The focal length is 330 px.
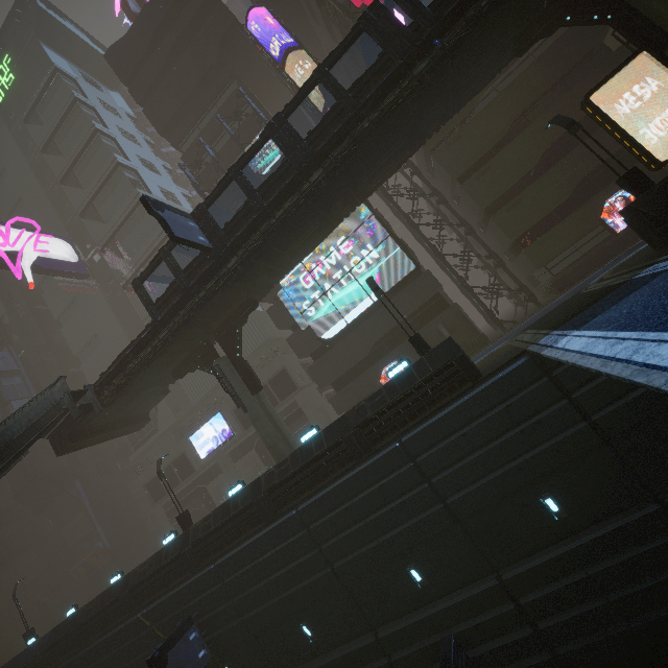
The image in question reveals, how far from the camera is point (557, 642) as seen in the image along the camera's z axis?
11797 mm

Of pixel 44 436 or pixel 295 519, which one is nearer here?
pixel 295 519

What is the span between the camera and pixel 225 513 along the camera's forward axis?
57.8 feet

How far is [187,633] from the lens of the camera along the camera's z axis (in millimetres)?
16391

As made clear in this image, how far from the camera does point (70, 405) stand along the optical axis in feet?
61.7

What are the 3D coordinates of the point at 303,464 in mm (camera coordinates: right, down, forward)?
(-1459, 6208, 15828)

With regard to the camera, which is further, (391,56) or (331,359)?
(331,359)

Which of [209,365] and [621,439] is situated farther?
[209,365]

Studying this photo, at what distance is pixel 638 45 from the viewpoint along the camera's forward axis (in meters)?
13.9

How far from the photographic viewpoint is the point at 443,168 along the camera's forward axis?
23.1 meters

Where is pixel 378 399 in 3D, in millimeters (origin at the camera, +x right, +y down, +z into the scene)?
(1966, 2892, 14805)

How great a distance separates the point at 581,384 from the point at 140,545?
50355 mm

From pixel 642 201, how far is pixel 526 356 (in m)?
6.65

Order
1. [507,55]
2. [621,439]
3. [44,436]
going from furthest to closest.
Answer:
1. [44,436]
2. [507,55]
3. [621,439]

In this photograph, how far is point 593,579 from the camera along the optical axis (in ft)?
37.4

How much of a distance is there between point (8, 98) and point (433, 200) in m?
60.7

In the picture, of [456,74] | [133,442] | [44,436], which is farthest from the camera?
[133,442]

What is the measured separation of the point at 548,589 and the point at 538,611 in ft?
2.97

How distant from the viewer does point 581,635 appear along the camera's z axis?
11.5 m

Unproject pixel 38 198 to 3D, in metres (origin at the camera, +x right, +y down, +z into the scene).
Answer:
(-39.95, -18.25, 45.09)

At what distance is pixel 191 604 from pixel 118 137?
52.8 m

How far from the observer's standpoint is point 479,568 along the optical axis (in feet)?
42.1

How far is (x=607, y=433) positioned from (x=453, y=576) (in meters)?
7.92
